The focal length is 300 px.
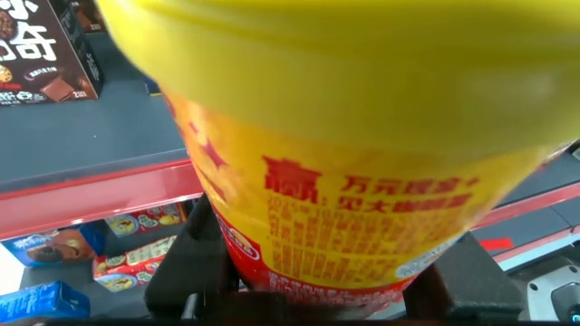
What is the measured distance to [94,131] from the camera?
0.946ft

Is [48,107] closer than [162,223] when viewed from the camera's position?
Yes

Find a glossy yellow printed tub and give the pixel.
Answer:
(363, 136)

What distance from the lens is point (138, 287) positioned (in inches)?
21.46

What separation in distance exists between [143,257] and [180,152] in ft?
1.065

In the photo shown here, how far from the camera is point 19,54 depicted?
26.9 cm

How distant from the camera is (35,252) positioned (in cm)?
50.1

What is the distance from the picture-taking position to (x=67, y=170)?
25.4 centimetres

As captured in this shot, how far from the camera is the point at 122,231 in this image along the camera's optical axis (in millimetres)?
560

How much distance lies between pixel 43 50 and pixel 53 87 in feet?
0.132

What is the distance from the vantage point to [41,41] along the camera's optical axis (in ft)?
0.868

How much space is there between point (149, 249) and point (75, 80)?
0.321 meters

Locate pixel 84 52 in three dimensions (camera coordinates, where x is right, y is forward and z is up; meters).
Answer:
(-0.208, 0.297, 0.117)

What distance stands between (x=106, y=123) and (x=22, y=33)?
0.097 metres

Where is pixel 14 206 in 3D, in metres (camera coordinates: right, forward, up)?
(-0.230, 0.243, -0.033)

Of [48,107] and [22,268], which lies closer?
[48,107]

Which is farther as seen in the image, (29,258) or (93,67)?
(29,258)

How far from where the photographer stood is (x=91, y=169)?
26.1 cm
